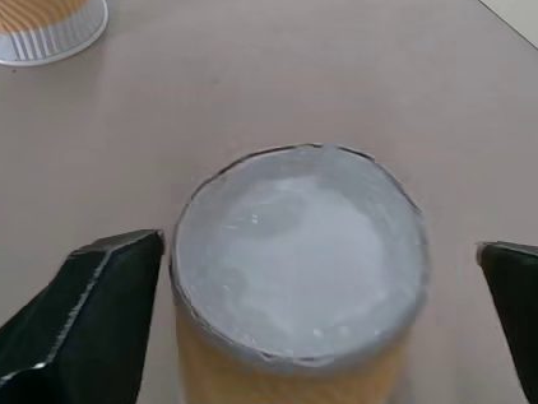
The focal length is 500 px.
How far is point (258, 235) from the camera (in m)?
0.094
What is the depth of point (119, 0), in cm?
27.6
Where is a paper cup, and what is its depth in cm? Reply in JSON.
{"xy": [300, 261], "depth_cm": 9.2}
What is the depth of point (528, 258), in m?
0.086
